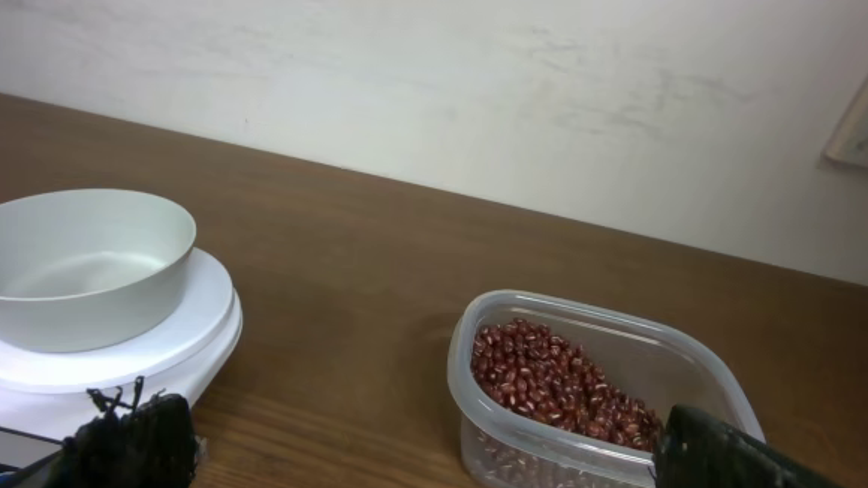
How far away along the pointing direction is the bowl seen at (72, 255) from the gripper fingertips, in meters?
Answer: about 0.21 m
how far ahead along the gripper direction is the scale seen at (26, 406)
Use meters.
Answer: about 0.12 m
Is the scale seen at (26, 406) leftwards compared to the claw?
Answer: yes
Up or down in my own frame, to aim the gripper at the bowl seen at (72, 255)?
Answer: down
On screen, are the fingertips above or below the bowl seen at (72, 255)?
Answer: below
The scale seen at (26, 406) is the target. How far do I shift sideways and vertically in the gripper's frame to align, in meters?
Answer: 0.21 m to the left, 0.10 m down
